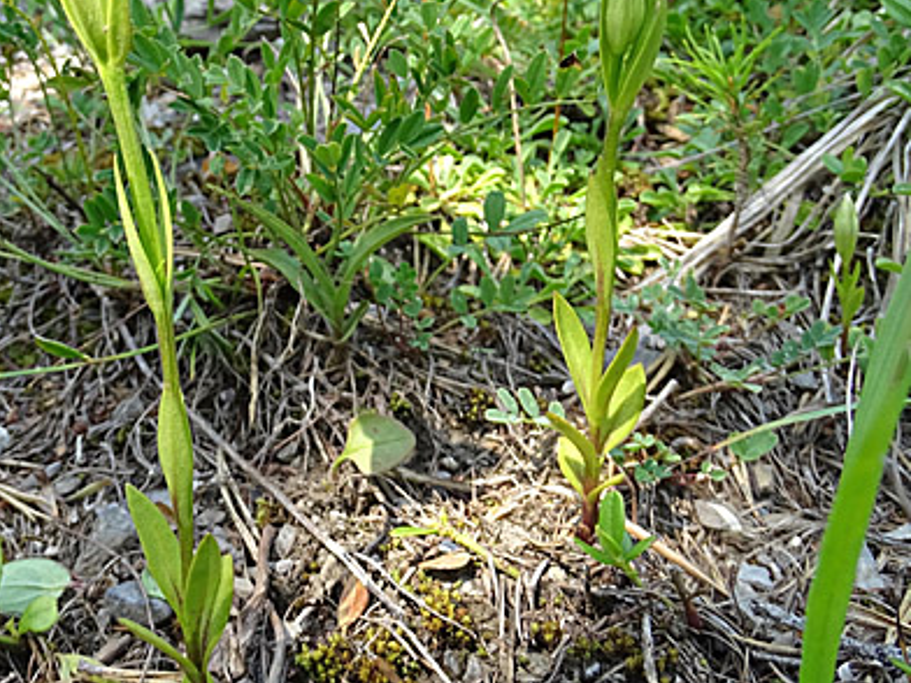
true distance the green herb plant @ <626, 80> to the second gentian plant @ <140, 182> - 9.8 centimetres
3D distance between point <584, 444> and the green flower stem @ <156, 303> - 9.6 centimetres
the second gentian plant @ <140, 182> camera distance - 25.2 centimetres
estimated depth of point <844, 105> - 38.4 centimetres
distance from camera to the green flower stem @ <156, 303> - 25.7 centimetres
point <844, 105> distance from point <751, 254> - 4.9 centimetres
